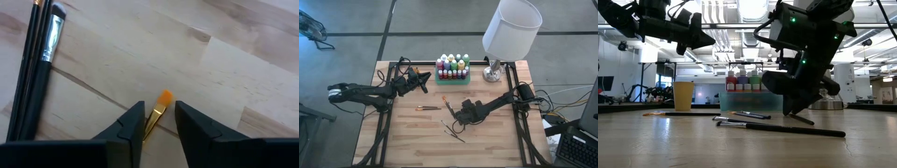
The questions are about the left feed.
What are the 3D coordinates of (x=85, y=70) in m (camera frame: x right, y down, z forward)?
(-0.049, -0.010, 0.117)

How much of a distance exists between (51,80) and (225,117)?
0.434 ft

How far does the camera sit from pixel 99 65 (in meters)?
0.119

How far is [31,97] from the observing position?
0.107 metres

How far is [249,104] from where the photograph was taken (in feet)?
0.372

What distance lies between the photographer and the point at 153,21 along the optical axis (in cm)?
13.1

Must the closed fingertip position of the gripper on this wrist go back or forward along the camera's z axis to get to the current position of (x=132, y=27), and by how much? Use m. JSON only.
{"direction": "forward", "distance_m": 0.019}

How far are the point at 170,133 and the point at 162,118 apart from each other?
11 millimetres

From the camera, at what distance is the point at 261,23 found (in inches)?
5.26

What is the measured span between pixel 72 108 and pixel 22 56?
60 millimetres

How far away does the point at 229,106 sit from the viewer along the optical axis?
4.44 inches

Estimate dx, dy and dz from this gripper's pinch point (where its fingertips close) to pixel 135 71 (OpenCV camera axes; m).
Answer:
(-0.021, -0.027, 0.009)

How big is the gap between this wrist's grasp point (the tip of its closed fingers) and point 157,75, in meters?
0.026

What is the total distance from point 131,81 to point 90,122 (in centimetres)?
4.0

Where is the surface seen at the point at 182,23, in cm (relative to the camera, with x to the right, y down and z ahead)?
(3.0, -5.1, 13.1)

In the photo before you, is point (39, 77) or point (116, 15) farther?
point (116, 15)

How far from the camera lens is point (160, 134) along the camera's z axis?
106mm

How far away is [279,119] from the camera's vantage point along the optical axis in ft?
0.364

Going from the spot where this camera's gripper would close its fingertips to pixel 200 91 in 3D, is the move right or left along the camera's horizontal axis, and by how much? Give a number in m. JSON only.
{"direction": "right", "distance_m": 0.029}

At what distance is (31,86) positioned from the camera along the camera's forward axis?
0.360 ft

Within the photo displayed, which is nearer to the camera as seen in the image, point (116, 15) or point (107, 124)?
point (107, 124)

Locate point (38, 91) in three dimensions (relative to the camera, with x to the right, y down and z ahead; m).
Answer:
(-0.079, 0.007, 0.108)

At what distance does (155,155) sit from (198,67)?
2.85 inches

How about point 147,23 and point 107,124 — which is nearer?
point 107,124
